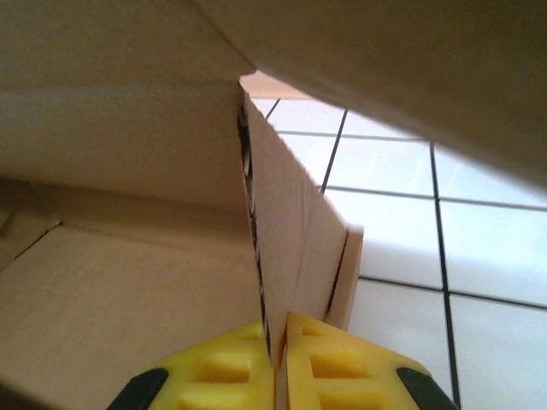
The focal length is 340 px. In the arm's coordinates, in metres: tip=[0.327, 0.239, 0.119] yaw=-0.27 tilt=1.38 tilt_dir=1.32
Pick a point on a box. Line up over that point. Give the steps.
Box: at (116, 265)
Where the gripper would land: below the picture
Offset right in the picture: about -0.132 m
Offset up in the picture: about 0.123 m
Picture right, in the arm's axes = (cos(yaw), sin(yaw)) = (cos(-0.27), sin(-0.27)) = (0.964, -0.267)
Picture up, in the arm's axes = (-sin(yaw), cos(yaw)) = (0.267, 0.964)
Move = offset right * picture right + offset up * picture up = -0.132 * (0.964, -0.267) + 0.123 * (0.267, 0.964) = (-0.094, 0.154) m
New position = tip + move = (0.327, 0.239) + (-0.094, 0.154) = (0.233, 0.393) m
Distance to move = sqrt((-0.094)^2 + 0.154^2) = 0.180 m
Lined up to begin with (within 0.02 m)? 0.180 >= 0.02, so no
